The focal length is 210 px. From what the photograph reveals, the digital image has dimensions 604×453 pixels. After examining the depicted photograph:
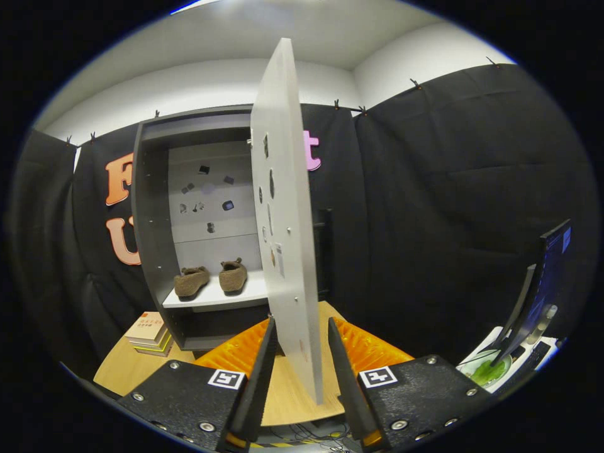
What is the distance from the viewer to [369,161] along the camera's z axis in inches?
39.91

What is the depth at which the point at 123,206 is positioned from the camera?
0.74 meters

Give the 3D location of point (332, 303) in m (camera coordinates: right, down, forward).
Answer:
(0.161, 0.460, 1.001)

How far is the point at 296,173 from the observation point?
186 mm

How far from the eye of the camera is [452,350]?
622 mm

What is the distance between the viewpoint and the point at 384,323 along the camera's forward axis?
3.365 feet

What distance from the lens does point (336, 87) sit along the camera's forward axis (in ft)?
3.38

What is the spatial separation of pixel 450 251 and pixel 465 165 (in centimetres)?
42.0

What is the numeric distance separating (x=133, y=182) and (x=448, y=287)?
4.024ft

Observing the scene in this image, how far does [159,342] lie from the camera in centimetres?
50.6

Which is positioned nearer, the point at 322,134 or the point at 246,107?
the point at 246,107

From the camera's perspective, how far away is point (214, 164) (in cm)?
76.0

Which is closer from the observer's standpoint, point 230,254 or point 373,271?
point 230,254

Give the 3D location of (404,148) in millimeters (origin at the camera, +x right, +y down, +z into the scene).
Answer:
(498, -438, 850)

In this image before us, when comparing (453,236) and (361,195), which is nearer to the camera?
(453,236)

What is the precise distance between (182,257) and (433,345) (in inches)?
50.64

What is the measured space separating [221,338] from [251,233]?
0.48 metres
